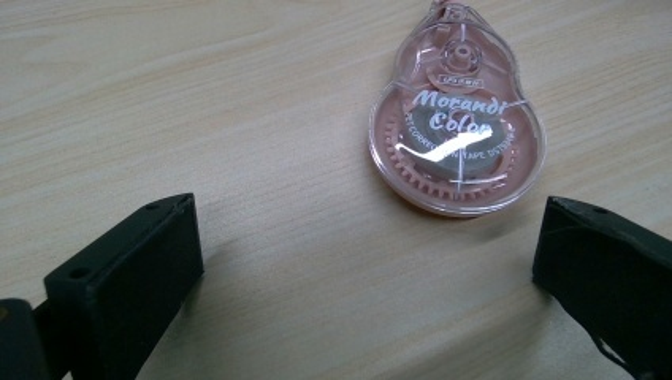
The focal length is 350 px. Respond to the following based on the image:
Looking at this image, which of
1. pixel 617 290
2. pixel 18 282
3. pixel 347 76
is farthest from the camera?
pixel 347 76

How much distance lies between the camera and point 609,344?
67mm

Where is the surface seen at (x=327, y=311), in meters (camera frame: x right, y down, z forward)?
(-0.002, 0.032, 0.092)

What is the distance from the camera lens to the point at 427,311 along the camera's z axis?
0.09 m

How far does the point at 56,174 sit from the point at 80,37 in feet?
0.22

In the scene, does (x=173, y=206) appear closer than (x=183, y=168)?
Yes

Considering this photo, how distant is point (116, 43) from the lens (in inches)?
5.50

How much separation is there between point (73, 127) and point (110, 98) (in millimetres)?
16

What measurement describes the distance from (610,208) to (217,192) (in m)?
0.12

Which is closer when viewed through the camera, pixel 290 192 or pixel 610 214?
pixel 610 214

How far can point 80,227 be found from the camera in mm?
104

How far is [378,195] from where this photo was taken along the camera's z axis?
0.11 metres

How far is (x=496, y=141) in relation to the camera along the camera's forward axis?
10.0 centimetres

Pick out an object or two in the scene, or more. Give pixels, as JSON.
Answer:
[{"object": "pink see-through correction tape dispenser", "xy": [457, 135]}]

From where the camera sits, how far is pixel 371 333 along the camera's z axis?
8.9cm

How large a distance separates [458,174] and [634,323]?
50mm

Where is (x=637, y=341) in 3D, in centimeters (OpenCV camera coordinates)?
(5.4, 2.7, 6.2)

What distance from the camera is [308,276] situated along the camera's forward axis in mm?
96
